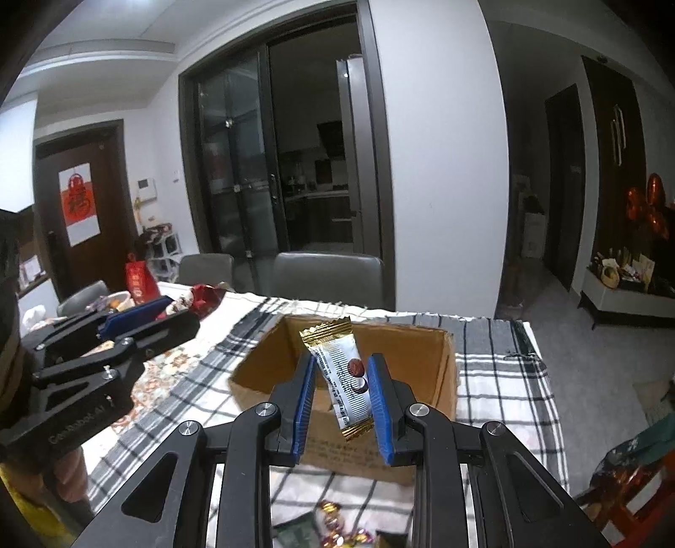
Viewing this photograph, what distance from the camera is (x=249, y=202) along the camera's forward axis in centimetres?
167.8

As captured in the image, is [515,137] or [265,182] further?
[515,137]

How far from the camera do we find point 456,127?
0.952m

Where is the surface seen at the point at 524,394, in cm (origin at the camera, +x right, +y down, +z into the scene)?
(31.2, 17.7, 33.7)

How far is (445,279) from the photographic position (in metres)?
1.326

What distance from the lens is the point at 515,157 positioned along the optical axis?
8.280ft

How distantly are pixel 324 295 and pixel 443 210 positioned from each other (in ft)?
2.654

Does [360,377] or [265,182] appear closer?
[360,377]

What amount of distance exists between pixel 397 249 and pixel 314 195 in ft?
7.893

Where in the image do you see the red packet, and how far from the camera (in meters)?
[202,296], 0.136 meters

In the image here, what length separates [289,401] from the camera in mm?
84

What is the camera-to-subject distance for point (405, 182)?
117.6 cm

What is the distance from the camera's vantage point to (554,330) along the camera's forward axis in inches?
56.94

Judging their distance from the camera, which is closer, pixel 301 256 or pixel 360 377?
pixel 360 377

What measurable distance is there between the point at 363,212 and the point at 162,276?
1.803 metres

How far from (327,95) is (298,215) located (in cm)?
181.1

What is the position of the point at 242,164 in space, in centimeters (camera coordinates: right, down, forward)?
(-68.6, -87.2, 155.8)

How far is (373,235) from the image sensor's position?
1.505 m
